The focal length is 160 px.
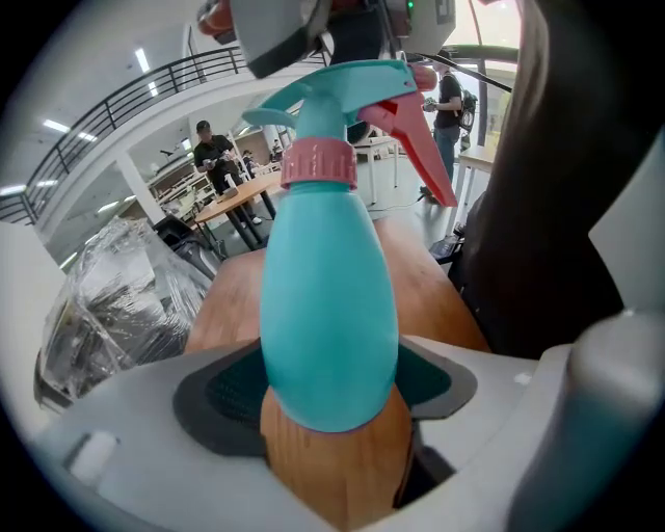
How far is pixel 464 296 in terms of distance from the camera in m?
0.246

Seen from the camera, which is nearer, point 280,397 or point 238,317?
point 280,397

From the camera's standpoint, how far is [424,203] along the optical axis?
76.55 inches

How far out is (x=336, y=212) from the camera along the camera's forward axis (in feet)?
0.187

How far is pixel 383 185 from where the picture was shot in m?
2.548

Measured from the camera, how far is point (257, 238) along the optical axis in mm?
1944

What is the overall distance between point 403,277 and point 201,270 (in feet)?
4.168

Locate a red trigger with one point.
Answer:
(416, 144)

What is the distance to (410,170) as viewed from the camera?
291.2 cm

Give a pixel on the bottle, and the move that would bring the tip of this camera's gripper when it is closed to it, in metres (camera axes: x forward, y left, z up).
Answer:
(326, 302), offset (-0.057, 0.010, 0.039)

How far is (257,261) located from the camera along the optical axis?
43.5 cm

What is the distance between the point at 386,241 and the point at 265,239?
6.515 ft

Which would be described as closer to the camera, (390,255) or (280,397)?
(280,397)

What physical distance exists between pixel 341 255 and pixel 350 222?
1.3 centimetres

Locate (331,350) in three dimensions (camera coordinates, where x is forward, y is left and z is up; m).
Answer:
(0.051, 0.000, -0.032)

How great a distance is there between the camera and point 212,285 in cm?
40.4

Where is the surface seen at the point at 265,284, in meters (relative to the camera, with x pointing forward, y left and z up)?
(0.063, 0.028, -0.010)

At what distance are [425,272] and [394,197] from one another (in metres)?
2.239

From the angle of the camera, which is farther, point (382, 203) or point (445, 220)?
point (382, 203)
